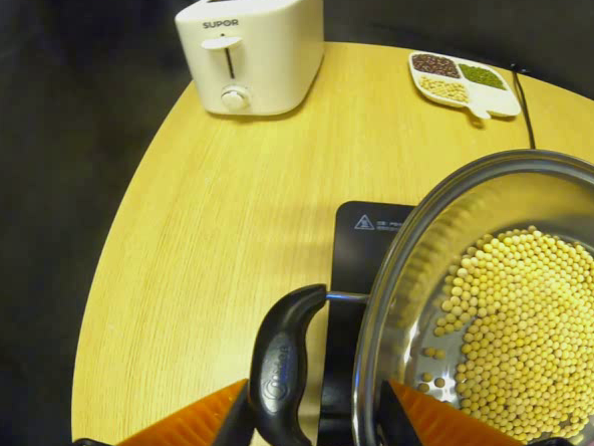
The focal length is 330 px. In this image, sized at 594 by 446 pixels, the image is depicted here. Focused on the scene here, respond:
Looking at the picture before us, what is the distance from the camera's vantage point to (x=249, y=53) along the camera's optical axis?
0.28 metres

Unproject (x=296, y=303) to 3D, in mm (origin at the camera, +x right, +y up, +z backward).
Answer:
(0, -40, -138)

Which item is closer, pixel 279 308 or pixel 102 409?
pixel 279 308

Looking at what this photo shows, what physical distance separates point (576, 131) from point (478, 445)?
54.9cm

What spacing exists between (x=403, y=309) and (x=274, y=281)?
123 mm

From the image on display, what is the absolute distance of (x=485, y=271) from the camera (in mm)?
182

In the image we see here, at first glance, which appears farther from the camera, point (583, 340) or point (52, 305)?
point (52, 305)

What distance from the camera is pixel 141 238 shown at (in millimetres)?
292

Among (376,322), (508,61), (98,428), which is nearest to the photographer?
(376,322)

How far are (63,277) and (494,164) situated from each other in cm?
36.9

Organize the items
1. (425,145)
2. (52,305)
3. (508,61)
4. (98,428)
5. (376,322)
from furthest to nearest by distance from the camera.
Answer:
1. (508,61)
2. (425,145)
3. (52,305)
4. (98,428)
5. (376,322)

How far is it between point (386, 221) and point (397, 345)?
0.10 metres

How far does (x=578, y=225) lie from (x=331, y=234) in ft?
0.69

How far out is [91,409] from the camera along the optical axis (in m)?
0.20

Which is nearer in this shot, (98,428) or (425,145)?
(98,428)

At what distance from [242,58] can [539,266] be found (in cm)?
33.4

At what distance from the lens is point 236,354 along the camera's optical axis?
22.7 cm

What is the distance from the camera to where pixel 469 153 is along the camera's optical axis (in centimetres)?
32.4

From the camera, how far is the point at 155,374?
0.22 metres

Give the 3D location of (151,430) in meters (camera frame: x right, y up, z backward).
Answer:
(-0.055, -0.082, -0.084)

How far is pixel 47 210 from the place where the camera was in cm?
23.8

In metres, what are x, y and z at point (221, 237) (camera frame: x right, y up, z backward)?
(-0.069, -0.014, -0.285)

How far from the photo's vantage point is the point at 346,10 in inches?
16.39
